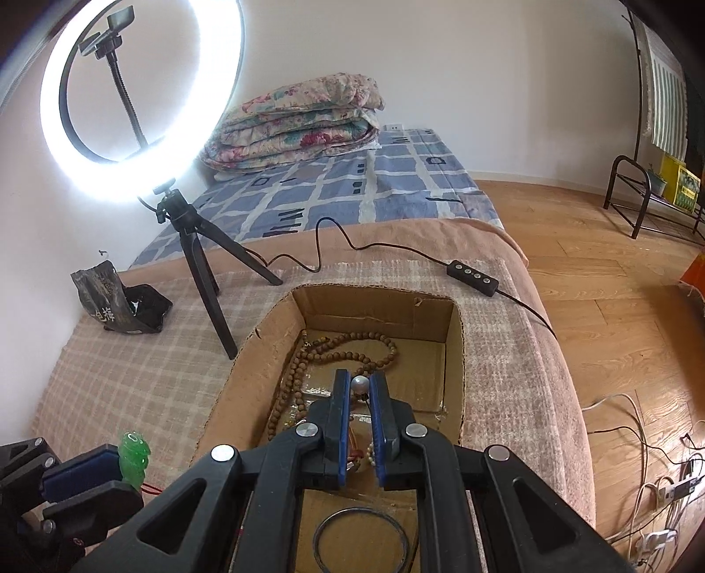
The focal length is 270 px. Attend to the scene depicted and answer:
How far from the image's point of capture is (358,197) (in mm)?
590

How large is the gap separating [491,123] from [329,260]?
4.478ft

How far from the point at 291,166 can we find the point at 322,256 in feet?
2.200

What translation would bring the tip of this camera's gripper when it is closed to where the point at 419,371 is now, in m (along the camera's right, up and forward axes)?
(0.059, -0.024, 0.111)

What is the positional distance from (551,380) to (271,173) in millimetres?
1000

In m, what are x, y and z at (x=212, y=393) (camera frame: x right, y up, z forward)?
(-0.160, -0.099, 0.264)

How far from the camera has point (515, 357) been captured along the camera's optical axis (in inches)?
9.21

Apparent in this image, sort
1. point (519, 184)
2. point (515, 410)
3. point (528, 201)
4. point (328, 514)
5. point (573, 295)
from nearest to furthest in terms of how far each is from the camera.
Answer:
point (328, 514) → point (515, 410) → point (573, 295) → point (528, 201) → point (519, 184)

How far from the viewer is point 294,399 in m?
0.241

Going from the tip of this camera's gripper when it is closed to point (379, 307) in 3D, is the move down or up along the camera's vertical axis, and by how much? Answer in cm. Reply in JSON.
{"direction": "up", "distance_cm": 3.5}

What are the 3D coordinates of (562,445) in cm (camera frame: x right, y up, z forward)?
(18.9, -12.7, 16.7)

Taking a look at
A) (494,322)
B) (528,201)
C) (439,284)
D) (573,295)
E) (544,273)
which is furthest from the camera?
(528,201)

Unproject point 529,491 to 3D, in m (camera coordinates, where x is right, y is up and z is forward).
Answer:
(0.047, -0.050, 0.048)

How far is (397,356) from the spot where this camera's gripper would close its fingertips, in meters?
0.134

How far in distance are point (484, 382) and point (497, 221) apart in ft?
1.108

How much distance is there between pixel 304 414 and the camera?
226 mm

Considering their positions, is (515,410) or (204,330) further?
(204,330)

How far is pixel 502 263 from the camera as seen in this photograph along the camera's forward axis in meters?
0.332

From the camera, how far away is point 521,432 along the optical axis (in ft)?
0.595

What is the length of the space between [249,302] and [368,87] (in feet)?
2.872

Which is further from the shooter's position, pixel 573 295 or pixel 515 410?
pixel 573 295

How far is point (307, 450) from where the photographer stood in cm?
7.1

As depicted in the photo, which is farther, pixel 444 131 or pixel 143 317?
pixel 444 131

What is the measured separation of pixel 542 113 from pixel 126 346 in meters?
1.910

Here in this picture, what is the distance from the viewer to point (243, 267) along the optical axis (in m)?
0.426

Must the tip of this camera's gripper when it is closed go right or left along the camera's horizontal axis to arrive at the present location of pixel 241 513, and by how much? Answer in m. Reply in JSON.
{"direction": "left", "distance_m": 0.034}

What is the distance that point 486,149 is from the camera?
3.887 feet
